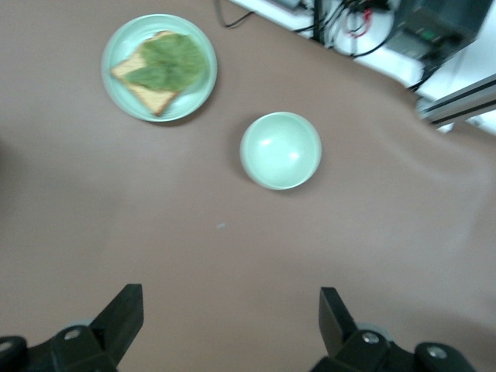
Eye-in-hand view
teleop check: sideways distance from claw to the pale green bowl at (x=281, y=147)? From here, 6.8 cm to the right.
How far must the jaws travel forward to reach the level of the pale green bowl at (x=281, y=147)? 41.2 cm more.
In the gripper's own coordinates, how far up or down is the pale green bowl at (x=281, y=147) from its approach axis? The gripper should go 10.5 cm up.
